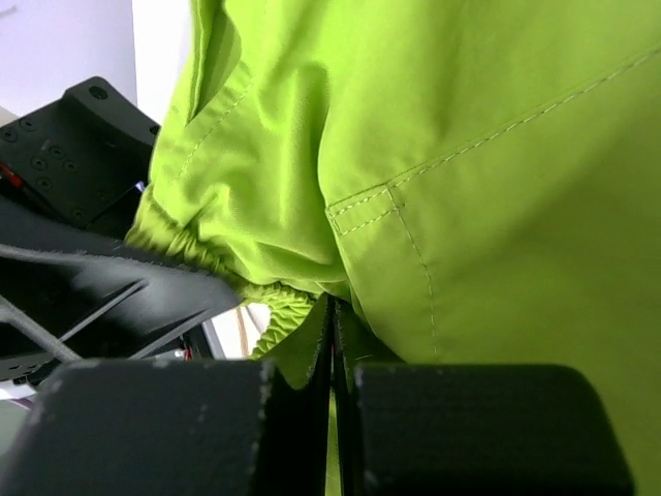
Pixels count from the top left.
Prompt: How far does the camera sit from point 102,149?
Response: 7.3 inches

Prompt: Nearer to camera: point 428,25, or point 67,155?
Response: Point 428,25

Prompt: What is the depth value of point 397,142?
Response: 4.4 inches

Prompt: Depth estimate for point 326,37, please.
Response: 4.5 inches

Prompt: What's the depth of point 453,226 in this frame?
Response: 4.4 inches

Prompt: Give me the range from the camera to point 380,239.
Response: 4.8 inches

